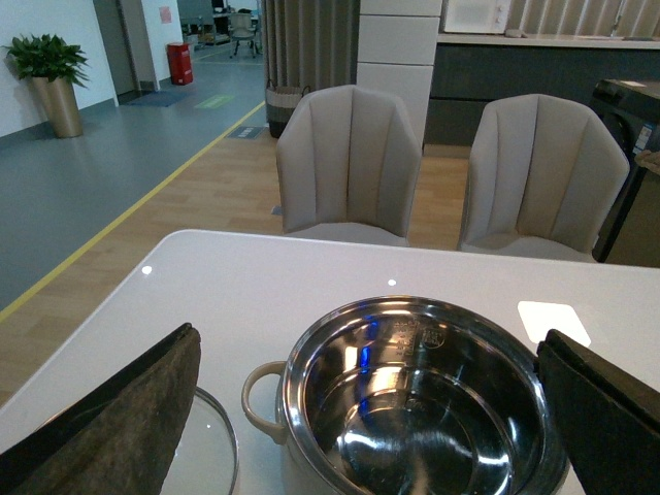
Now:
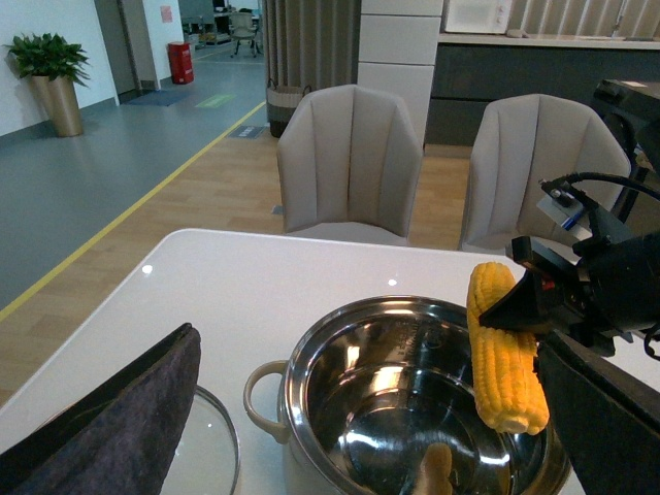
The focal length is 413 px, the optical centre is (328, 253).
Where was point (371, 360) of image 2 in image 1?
[369, 360]
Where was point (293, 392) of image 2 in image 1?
[291, 393]
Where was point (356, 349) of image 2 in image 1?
[354, 349]
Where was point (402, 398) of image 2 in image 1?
[401, 398]
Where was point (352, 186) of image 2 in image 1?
[351, 186]
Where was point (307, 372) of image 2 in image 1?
[305, 373]
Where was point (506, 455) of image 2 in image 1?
[505, 455]
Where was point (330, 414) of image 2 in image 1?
[328, 414]
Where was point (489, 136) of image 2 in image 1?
[488, 136]
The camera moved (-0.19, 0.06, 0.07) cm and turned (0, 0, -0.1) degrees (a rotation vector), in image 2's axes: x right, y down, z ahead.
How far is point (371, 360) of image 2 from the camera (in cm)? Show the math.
Same point in image 1: (369, 360)
Lens distortion: small
With the camera's turn undone = (369, 360) rotated by (0, 0, 0.1) degrees = (369, 360)
Disparity in x = 369 − 371 = -2 px, too small to triangulate
Depth ≈ 44.7 cm
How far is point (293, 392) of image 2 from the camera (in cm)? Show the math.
Same point in image 1: (291, 393)
Lens distortion: small
With the camera's turn undone = (291, 393) rotated by (0, 0, 0.1) degrees = (291, 393)
Disparity in x = 291 − 293 = -2 px, too small to triangulate
Depth ≈ 35.1 cm
